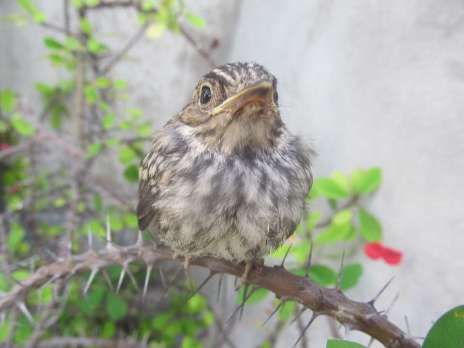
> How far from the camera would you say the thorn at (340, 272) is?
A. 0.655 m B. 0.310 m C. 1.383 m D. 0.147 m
D
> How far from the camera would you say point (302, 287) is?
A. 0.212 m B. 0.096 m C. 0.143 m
C
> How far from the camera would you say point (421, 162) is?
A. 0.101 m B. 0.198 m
B
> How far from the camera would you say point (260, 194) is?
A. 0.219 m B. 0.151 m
B
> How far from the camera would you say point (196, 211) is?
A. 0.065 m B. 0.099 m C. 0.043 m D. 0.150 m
D
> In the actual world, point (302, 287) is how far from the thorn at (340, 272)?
0.016 m
